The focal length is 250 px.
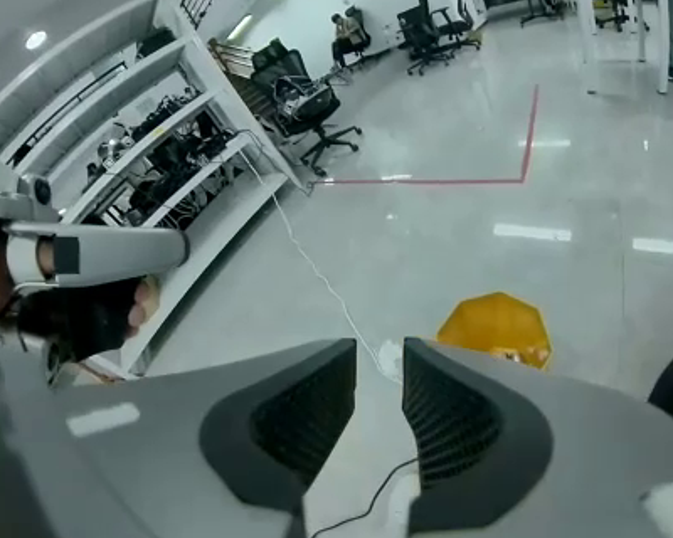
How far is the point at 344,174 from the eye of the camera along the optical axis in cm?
188.1

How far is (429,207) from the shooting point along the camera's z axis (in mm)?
1161

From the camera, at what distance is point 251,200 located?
205.9cm

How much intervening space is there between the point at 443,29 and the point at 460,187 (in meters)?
3.495

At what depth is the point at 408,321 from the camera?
0.891m

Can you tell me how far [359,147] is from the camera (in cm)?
207.7

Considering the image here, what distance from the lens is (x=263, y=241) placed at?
187.5 centimetres

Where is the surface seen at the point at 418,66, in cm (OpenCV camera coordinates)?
(110.3, -295.5, 287.5)

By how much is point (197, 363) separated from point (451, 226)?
1574 mm

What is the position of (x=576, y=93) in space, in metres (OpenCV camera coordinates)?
(1.585, -1.147, 0.985)

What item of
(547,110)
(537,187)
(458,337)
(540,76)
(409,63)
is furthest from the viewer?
(409,63)

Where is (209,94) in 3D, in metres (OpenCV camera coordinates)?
(-0.944, -1.164, 1.492)

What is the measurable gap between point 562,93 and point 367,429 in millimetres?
2240

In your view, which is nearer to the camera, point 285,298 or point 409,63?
point 285,298

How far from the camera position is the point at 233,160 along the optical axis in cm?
229.5

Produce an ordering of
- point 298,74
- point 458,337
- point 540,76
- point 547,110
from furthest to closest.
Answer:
1. point 298,74
2. point 540,76
3. point 547,110
4. point 458,337

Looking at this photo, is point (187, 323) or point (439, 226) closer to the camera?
point (439, 226)

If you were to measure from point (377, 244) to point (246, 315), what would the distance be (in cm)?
83.6

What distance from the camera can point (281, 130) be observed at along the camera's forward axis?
2.022m

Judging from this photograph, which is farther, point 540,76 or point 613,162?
point 540,76

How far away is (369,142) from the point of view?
203.7 cm

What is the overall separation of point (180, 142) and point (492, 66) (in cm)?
314.9

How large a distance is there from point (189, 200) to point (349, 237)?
5.548ft
